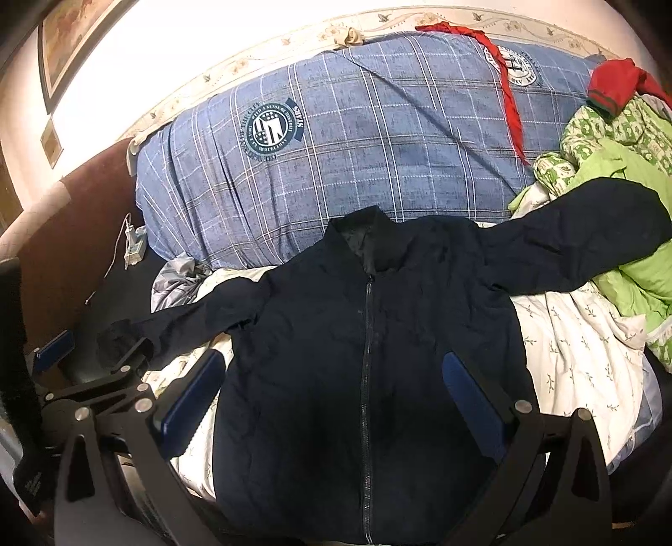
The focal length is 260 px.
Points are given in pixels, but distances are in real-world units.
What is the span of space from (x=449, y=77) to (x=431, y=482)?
0.693 meters

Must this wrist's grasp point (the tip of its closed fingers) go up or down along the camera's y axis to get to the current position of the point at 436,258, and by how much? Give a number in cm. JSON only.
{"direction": "up", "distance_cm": 6.9}

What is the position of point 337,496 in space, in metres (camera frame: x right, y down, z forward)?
(0.004, 0.265, 0.228)

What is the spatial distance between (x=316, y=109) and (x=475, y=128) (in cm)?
34.1

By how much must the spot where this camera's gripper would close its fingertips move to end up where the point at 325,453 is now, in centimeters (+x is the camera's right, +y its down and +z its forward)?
(-1.1, 18.4, 14.0)

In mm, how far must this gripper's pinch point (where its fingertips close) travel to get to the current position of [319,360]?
254

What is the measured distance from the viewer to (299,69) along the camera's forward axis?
44.9cm

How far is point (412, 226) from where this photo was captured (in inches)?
18.58

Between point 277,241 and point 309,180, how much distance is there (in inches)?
6.41

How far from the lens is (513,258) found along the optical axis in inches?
14.02

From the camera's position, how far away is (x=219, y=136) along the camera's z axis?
0.526 m

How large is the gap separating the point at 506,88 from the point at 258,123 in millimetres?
568

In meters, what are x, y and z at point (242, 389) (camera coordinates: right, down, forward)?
(-0.141, 0.175, 0.357)

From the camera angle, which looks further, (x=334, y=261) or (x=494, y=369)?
(x=334, y=261)

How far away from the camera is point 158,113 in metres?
0.700

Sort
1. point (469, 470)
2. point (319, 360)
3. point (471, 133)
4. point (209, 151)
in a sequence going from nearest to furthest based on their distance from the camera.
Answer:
point (469, 470) → point (319, 360) → point (471, 133) → point (209, 151)

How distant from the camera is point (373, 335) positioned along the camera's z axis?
371 millimetres

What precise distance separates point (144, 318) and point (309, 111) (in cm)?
62.5

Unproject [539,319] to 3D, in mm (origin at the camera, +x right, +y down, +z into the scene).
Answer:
(314, 65, 298)

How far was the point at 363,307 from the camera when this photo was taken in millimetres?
410

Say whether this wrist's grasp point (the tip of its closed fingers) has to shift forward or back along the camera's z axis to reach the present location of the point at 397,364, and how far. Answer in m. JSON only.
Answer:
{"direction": "forward", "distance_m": 0.198}

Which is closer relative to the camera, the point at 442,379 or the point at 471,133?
the point at 442,379

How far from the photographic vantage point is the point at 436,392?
28.3 centimetres

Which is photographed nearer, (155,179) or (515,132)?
(515,132)

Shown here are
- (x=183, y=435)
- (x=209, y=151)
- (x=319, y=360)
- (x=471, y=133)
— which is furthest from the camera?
(x=209, y=151)

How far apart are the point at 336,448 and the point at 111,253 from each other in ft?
2.929

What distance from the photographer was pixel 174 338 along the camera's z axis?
0.490 metres
